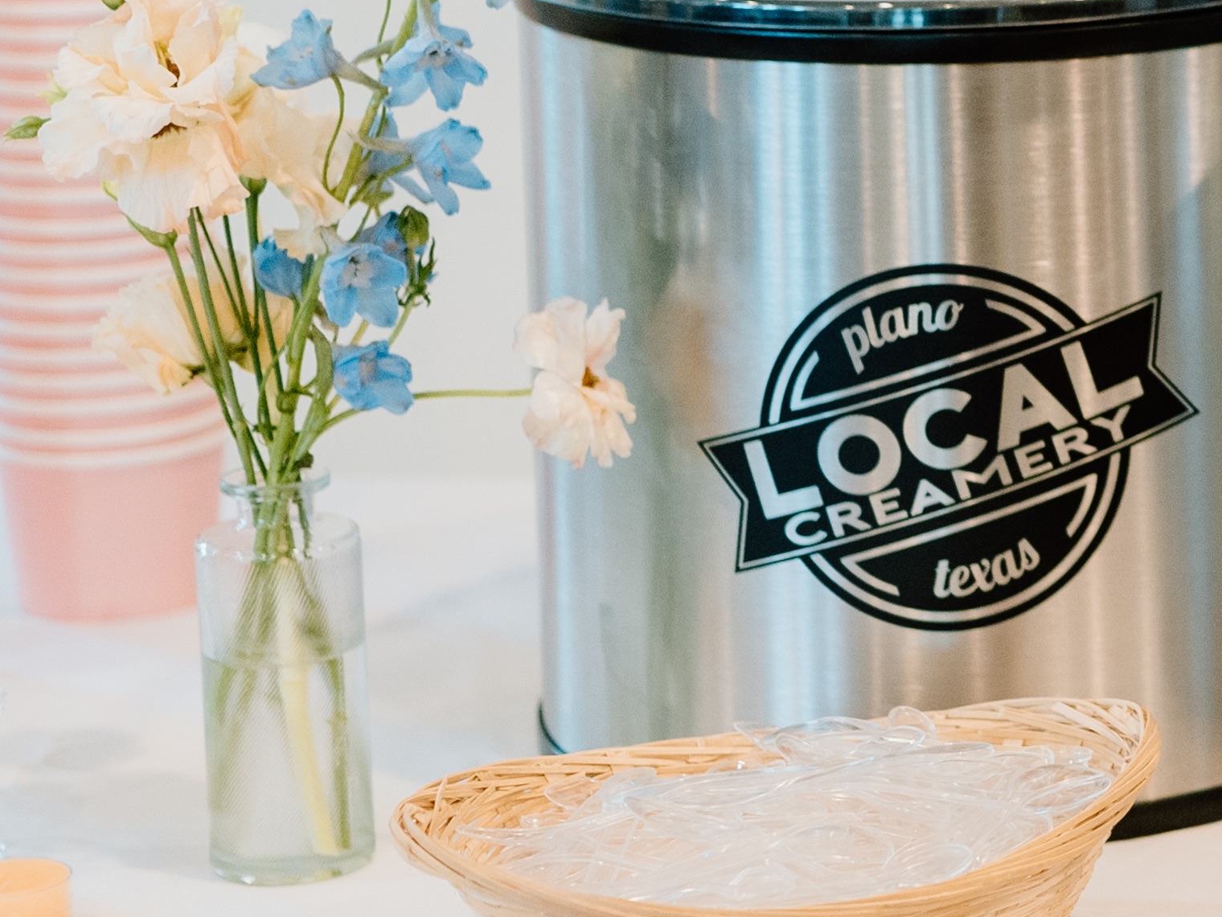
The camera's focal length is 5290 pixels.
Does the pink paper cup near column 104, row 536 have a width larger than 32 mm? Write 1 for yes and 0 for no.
1
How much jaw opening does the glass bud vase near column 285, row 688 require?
5 cm
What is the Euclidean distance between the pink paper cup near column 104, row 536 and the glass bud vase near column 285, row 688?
29 cm
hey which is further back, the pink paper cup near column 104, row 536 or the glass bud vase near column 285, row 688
The pink paper cup
